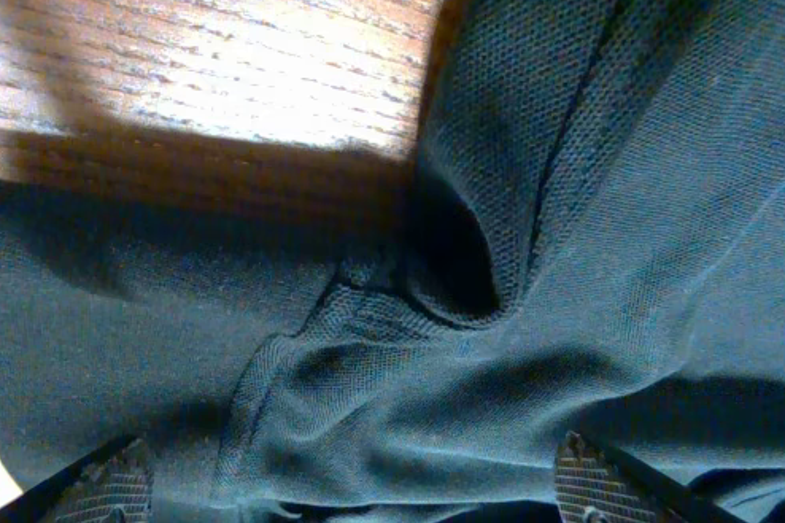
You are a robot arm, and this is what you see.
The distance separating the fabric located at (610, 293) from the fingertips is 3.0 inches.
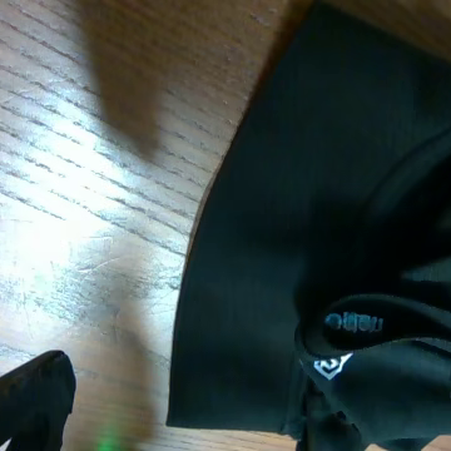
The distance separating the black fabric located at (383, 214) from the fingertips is 3.5 inches.
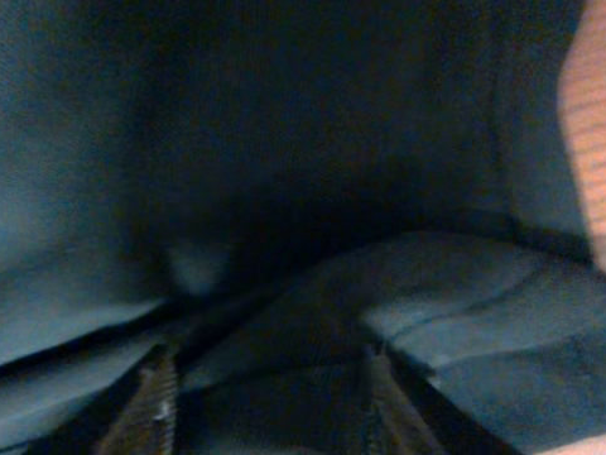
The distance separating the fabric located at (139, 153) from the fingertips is 2.4 inches.
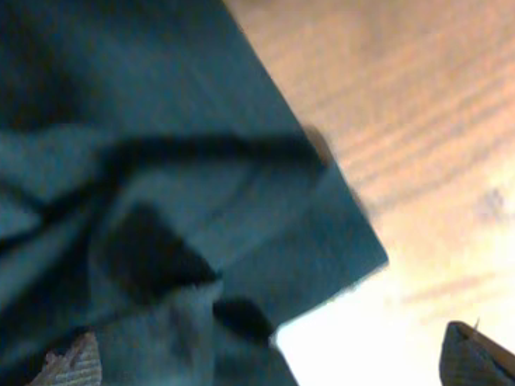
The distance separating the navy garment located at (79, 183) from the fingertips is 3.3 inches.
